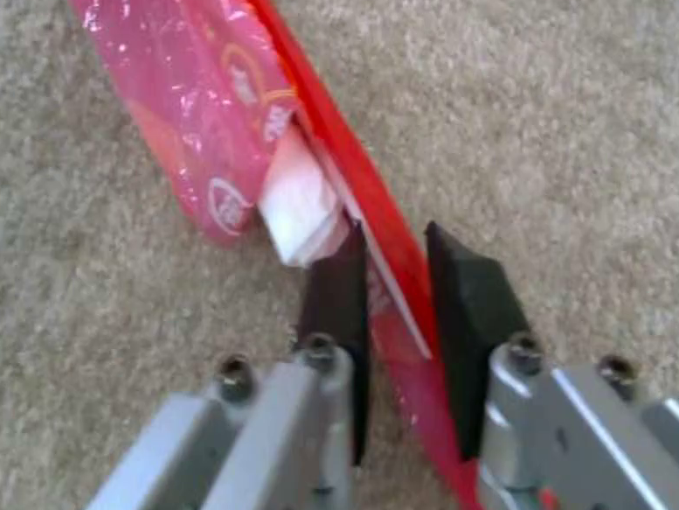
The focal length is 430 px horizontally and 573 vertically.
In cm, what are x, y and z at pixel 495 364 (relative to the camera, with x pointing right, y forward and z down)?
(3.1, 8.2, 1.6)

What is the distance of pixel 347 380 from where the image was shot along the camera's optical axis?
0.274ft

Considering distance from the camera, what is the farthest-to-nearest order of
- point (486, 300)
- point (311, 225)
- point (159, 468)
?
point (311, 225) > point (486, 300) > point (159, 468)

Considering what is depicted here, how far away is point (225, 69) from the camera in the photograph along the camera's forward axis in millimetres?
128

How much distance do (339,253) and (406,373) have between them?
38 mm

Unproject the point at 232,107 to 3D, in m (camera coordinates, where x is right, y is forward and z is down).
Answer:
(-0.031, 0.128, -0.033)

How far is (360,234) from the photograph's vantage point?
0.123 metres

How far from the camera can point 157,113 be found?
139mm

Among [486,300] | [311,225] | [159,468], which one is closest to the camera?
[159,468]

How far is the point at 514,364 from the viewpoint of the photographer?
0.081 meters

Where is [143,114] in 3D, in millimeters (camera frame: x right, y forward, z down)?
(-63, 141, -34)

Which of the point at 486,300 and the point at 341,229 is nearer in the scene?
the point at 486,300

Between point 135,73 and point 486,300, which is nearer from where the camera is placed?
point 486,300

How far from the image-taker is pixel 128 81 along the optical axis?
0.142 metres

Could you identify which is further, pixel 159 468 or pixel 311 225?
pixel 311 225

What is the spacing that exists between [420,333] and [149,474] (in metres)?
0.083

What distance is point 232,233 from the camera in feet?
0.472

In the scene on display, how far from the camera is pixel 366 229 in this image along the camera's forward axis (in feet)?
0.429

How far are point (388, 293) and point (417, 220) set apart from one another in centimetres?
4.2

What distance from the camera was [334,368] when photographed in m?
0.084

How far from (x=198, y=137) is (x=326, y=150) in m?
0.040

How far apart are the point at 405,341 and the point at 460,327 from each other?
34mm

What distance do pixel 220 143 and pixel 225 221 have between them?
19 mm
